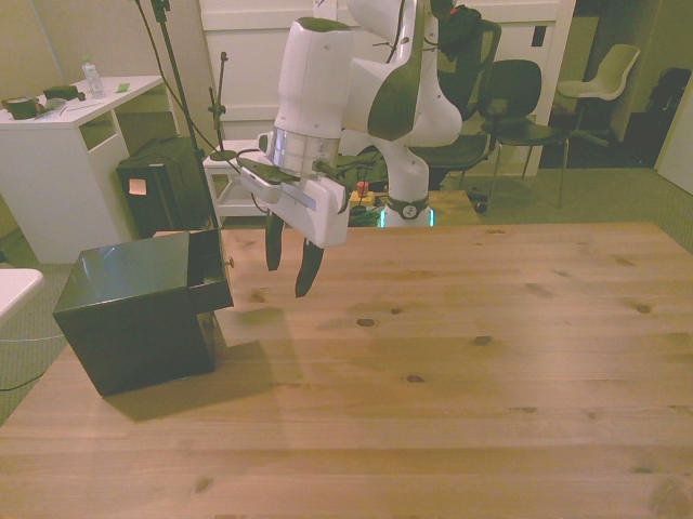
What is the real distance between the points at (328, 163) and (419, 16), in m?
0.28
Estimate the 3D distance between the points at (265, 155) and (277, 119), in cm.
6.4
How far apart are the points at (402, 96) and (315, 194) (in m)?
0.17
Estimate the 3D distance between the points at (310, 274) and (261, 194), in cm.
14.9
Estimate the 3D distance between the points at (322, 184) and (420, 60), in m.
0.25
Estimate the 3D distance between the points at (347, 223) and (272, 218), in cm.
15.5
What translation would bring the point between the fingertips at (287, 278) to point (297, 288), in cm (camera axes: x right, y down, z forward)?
2.0, 1.2, -4.4
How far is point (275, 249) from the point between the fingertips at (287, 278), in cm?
5.1
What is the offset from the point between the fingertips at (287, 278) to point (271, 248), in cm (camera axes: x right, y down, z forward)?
-2.6, -4.6, 0.8
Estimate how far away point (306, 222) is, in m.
0.54
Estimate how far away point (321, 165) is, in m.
0.52
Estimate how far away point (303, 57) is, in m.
0.47
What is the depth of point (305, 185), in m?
0.53
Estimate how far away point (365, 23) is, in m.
0.68
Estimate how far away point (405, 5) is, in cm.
62.0
